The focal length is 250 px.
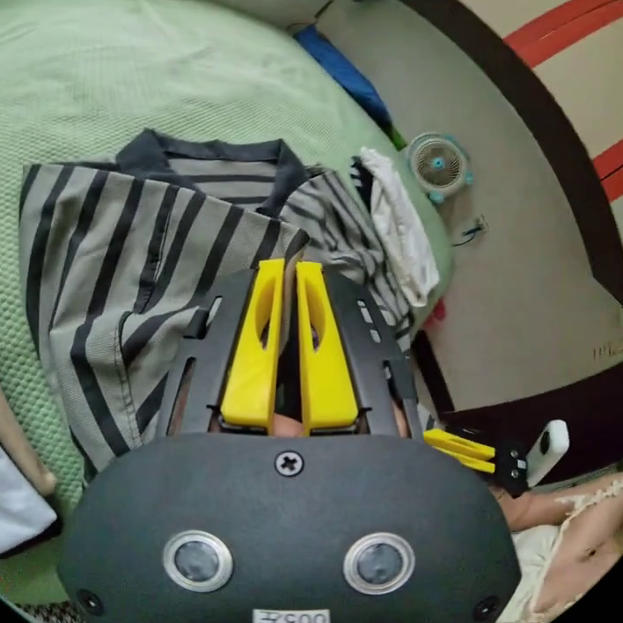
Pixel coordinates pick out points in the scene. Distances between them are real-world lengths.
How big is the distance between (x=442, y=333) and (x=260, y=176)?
47.36 inches

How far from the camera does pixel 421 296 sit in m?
0.43

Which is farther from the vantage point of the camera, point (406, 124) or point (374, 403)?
point (406, 124)

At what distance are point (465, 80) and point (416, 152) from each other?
0.43m

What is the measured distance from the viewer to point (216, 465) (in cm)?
4.9

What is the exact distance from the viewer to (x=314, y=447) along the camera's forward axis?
0.06 metres

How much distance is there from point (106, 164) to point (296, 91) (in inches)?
21.03

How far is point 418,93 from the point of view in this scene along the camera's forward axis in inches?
29.19

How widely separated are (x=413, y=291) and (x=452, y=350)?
96.7 centimetres

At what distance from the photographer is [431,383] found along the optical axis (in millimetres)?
1335

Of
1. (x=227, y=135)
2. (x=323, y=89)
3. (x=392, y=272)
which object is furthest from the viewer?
(x=323, y=89)

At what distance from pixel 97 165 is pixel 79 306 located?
0.414ft

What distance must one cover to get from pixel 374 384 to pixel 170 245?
0.18 m

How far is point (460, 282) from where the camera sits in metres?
1.02

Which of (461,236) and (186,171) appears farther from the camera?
(461,236)

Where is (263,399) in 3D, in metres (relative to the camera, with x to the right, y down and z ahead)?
(-0.014, 0.026, 0.069)

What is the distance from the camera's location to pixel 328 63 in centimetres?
70.7

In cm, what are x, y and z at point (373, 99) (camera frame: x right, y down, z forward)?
(26.7, -82.6, 73.1)

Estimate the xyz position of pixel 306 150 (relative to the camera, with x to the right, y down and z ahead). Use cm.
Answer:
(-0.5, -27.1, 36.1)

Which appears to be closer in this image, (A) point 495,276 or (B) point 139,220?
(B) point 139,220

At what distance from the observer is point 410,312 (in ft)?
1.25

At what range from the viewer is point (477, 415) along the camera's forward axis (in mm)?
1241

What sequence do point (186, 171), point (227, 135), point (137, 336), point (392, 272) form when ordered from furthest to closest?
point (392, 272), point (227, 135), point (186, 171), point (137, 336)
